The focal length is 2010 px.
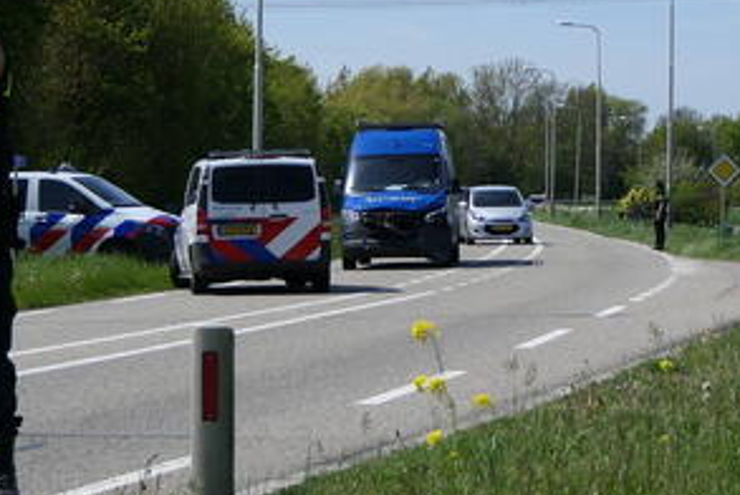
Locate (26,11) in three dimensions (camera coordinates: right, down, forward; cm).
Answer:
(-930, -640, 5422)

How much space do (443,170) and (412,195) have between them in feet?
3.41

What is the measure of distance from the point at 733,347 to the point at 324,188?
13.2 m

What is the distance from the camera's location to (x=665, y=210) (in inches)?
2212

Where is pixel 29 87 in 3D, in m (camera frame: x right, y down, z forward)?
(-9.70, -4.56, 57.00)

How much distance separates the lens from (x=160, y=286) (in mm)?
28156

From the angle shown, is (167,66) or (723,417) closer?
(723,417)

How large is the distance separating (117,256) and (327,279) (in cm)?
382

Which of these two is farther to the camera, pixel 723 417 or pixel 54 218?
pixel 54 218

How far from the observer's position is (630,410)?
33.2 ft

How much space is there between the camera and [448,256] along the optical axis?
37736mm

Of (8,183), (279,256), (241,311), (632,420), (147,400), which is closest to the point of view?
(8,183)

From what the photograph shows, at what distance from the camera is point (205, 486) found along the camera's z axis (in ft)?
18.8

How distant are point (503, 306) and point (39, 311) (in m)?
5.34

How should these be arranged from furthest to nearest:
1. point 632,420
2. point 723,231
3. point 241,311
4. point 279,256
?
point 723,231
point 279,256
point 241,311
point 632,420

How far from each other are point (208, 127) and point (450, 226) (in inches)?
1146

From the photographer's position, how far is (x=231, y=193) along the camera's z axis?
26389mm

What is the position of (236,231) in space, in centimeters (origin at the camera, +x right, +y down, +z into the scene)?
(-175, -22, 2626)

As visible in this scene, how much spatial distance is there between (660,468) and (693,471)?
0.42 feet

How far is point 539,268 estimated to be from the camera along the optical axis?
36.9m

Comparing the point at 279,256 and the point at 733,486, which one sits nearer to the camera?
the point at 733,486

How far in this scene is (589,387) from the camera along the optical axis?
11320mm

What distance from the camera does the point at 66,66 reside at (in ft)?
202
